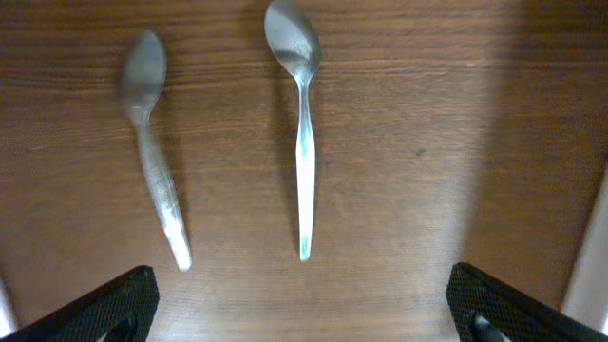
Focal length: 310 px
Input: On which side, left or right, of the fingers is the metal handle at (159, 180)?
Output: Left, as far as I can tell.
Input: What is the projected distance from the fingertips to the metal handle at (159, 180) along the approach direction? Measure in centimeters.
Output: Roughly 7.9 cm ahead of the tips.
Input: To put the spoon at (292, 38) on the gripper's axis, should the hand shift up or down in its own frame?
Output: Move the gripper up.
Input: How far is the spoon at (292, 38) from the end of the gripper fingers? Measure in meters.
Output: 0.115 m in a straight line.
